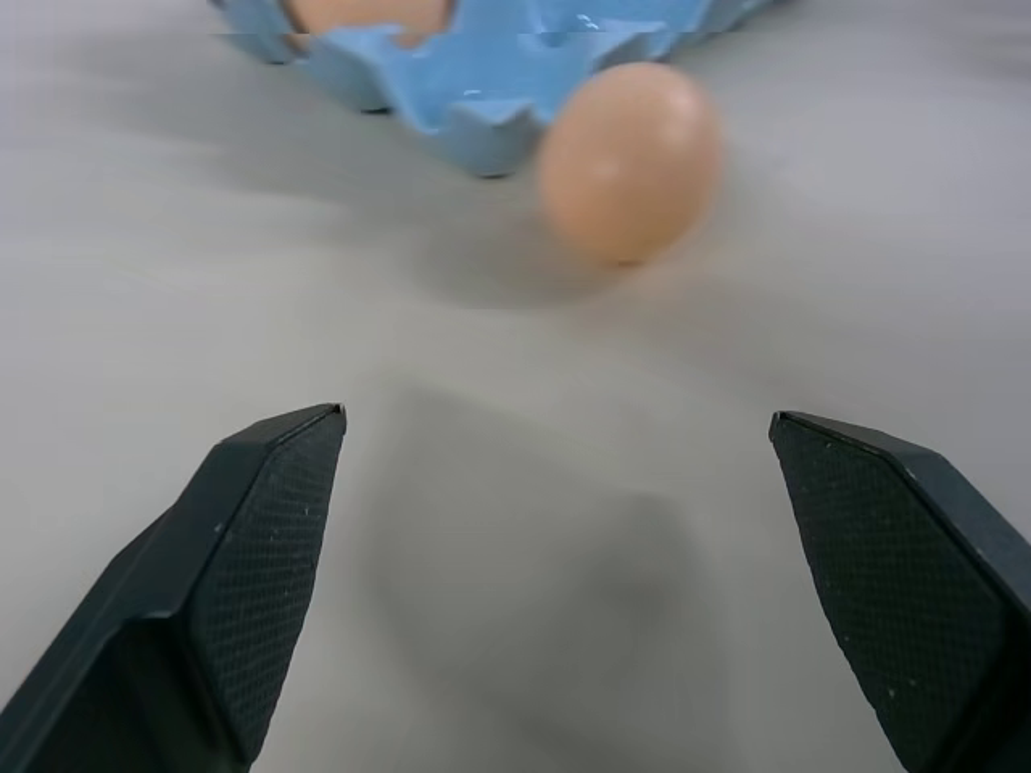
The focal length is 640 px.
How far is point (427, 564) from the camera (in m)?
0.10
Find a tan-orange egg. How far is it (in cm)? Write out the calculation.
Location: (632, 152)
Edge pixels: (559, 115), (705, 212)
Size in the image = √((705 - 559)² + (212 - 115)²) = 175 px
Real size ≈ 3.8 cm
Distance = focal length · real size / size in the image = 640 · 3.8 / 175 = 13.9 cm
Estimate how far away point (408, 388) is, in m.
0.13
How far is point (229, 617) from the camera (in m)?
0.06
